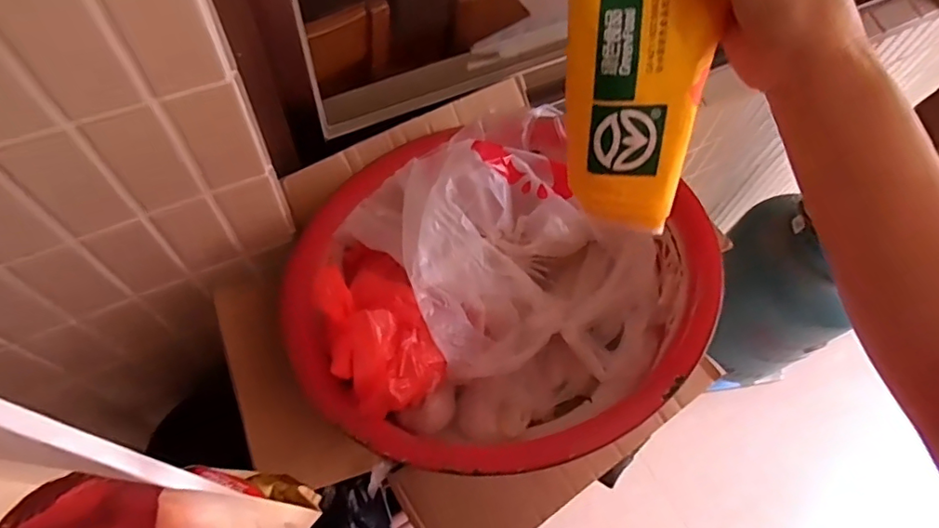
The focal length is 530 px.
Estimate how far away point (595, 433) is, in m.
0.408
